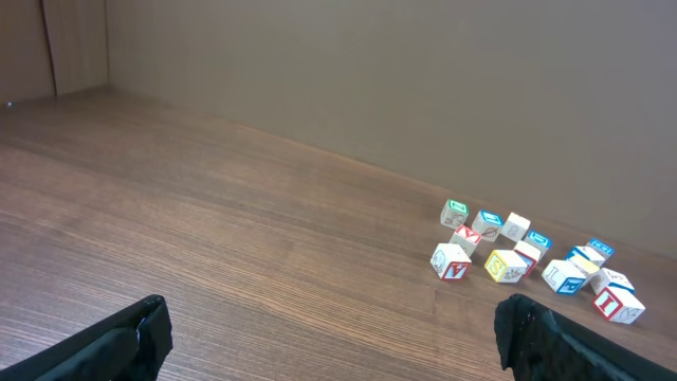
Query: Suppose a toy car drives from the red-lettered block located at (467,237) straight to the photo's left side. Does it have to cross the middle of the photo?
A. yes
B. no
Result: A
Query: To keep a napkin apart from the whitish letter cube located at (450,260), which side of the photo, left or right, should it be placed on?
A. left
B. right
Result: A
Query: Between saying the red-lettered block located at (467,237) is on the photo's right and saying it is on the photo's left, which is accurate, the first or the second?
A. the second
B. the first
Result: B
